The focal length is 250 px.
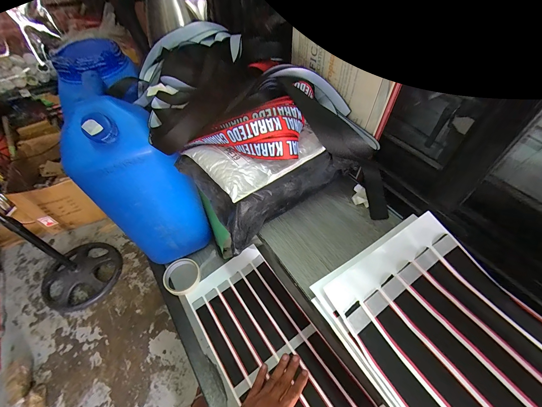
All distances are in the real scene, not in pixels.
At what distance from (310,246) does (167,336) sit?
1.238m

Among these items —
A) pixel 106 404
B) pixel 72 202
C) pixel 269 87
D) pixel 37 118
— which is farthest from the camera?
pixel 37 118

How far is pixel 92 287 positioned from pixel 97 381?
490 mm

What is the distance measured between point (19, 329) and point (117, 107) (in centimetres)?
162.7

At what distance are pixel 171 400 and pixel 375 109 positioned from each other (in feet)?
4.591

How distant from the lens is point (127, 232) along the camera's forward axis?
0.522m

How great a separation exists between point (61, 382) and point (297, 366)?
1.317 m

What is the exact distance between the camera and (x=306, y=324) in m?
0.559

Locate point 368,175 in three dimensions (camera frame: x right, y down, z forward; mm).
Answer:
(162, -46, 409)

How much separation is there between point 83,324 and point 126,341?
29.2 centimetres

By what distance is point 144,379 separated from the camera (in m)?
1.157

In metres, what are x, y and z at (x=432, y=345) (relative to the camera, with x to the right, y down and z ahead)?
(0.179, 0.157, 0.274)

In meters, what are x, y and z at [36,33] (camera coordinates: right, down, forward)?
(-1.236, -0.891, 1.301)

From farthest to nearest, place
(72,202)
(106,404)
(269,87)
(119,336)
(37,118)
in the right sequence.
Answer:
(37,118)
(72,202)
(119,336)
(106,404)
(269,87)

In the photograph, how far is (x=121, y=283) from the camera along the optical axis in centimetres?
145.4

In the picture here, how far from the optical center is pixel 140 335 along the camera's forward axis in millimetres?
1269

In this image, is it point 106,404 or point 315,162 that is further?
point 106,404

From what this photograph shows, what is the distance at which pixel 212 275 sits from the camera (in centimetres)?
63.4

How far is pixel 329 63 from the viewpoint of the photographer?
1.284ft

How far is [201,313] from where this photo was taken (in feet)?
1.924

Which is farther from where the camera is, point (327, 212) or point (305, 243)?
point (327, 212)

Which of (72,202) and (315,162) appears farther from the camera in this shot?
(72,202)

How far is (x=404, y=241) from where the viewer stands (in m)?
0.346
